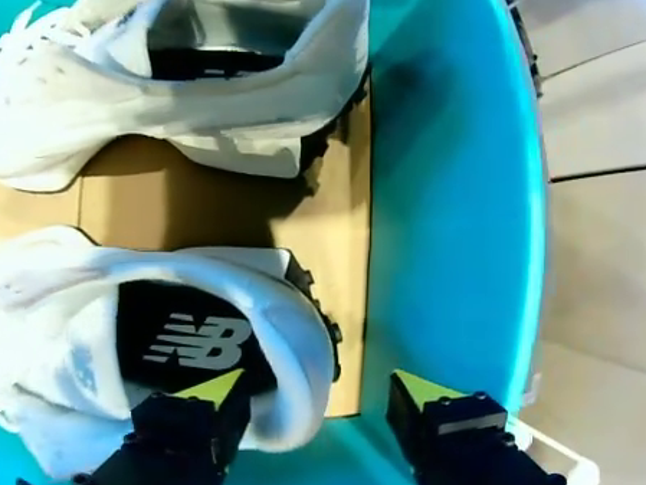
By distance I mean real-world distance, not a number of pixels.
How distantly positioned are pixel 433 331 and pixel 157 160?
0.645 ft

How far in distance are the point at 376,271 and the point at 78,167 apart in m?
0.221

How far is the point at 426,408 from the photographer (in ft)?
0.253

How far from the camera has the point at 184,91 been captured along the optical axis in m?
0.102

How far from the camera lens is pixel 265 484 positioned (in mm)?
124

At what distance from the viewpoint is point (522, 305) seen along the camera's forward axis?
0.282 ft

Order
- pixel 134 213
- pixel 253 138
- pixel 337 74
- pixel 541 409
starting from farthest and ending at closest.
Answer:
pixel 541 409 > pixel 134 213 > pixel 253 138 > pixel 337 74

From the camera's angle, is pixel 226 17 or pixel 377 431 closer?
pixel 226 17

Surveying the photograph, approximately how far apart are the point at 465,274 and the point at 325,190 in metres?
0.117

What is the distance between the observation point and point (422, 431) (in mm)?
73

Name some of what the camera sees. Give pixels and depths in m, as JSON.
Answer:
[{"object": "brown cardboard floor", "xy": [207, 199], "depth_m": 0.187}]

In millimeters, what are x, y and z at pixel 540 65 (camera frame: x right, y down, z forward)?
(1236, -1033, 1185)

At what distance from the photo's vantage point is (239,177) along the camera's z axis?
19.2 centimetres

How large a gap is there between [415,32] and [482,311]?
161mm

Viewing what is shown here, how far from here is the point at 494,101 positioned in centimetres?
9.7

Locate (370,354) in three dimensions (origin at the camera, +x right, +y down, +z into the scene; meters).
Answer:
(0.033, 0.078, 0.200)

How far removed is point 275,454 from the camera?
155 millimetres

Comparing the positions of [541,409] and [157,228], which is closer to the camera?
[157,228]
